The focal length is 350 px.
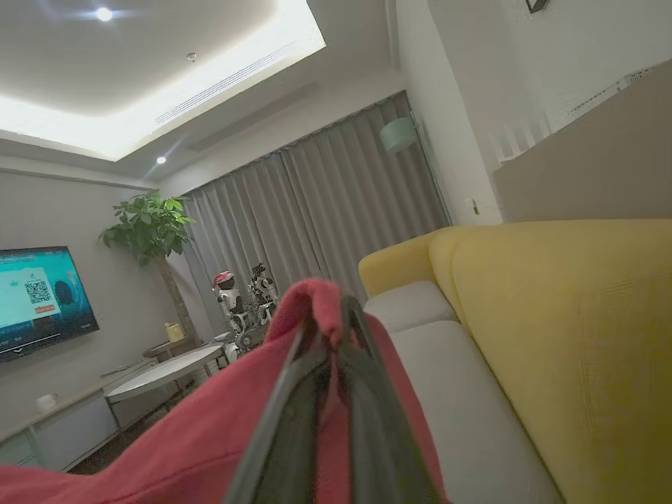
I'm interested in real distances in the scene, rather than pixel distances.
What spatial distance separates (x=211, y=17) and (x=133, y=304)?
244.5cm

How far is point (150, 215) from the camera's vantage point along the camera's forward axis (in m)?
3.290

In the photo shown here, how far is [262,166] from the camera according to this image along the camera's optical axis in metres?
3.968

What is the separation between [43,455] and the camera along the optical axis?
1763mm

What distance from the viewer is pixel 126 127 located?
11.011ft

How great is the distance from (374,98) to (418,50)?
4.455 ft

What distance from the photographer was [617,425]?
0.375 m

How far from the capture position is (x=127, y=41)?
2417mm

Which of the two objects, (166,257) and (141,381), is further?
(166,257)

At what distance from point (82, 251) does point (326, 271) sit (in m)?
2.268

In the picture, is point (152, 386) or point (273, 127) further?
point (273, 127)

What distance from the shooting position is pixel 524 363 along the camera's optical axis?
560mm

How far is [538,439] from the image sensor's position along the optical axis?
0.588 metres

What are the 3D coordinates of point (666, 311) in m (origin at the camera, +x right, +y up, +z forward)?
(0.356, -0.064, 0.359)

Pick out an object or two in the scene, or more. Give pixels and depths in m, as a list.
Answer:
- yellow cushion [597, 336]: 0.386 m

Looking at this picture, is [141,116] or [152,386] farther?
[141,116]

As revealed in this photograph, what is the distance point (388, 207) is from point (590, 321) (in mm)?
3338

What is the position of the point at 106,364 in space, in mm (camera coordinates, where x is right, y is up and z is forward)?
(-1854, -907, 2676)
